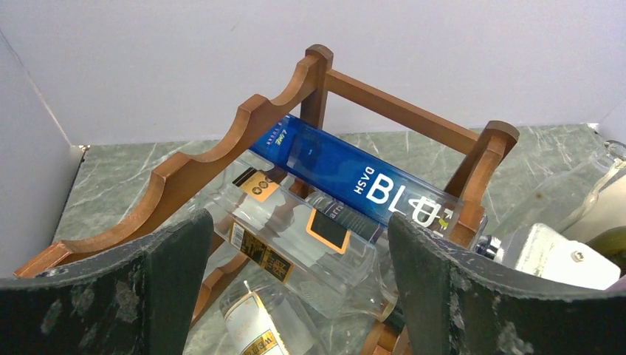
Input: how far away is the wine bottle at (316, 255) from the gripper's fingertips in x, y and z? use mm and camera axes x forward, y right, z up, measuring from the fingertips.
Output: [132, 10, -49]
